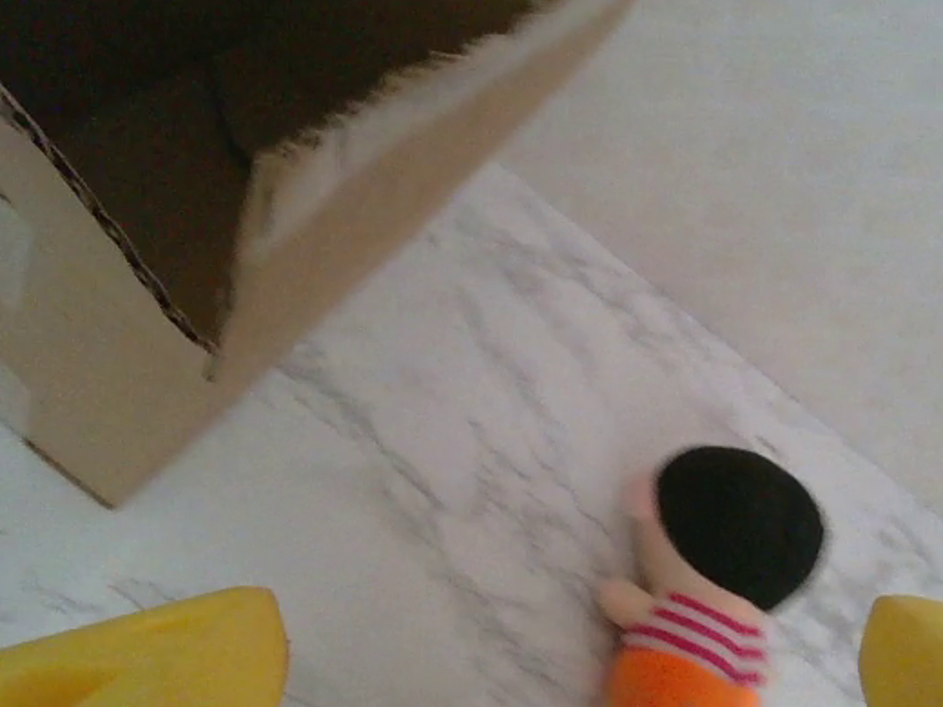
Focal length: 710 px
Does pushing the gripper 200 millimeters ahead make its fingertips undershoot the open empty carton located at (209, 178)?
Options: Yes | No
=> Yes
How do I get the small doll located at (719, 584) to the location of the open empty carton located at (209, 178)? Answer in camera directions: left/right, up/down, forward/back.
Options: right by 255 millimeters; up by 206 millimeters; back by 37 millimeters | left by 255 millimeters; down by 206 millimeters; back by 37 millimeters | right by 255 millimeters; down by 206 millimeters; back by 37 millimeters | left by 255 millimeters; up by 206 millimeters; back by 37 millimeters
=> left by 255 millimeters; up by 206 millimeters; back by 37 millimeters
